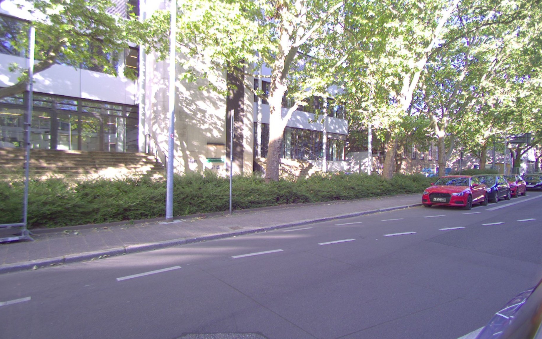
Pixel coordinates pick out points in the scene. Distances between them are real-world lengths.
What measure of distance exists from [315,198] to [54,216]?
8.80 meters

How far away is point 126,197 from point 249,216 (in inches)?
137

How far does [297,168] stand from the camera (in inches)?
843

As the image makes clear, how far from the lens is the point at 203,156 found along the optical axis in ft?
57.6

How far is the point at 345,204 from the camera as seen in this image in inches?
482

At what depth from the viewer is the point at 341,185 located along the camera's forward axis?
13.8 metres

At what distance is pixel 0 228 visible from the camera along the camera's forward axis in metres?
5.60

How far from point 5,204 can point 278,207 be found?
7.44 m

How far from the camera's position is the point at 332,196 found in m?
13.0

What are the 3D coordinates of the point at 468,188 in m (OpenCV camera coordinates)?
(8.17, 0.76, 12.10)

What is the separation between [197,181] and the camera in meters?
9.09

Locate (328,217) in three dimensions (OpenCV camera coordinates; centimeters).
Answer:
(188, 150, 949)

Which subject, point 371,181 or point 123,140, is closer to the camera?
point 371,181

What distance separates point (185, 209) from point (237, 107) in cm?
1162

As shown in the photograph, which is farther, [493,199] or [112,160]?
[493,199]

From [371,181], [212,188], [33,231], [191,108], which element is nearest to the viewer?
[33,231]

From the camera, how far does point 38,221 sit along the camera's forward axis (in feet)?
21.5

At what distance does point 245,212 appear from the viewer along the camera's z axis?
9.63 m

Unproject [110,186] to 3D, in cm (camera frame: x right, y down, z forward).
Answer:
(-447, 46, 814)

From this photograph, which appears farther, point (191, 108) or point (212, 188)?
point (191, 108)

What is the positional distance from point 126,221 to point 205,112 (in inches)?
440

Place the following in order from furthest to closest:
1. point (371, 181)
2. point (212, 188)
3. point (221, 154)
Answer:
point (221, 154) > point (371, 181) > point (212, 188)

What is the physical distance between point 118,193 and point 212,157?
32.9 feet
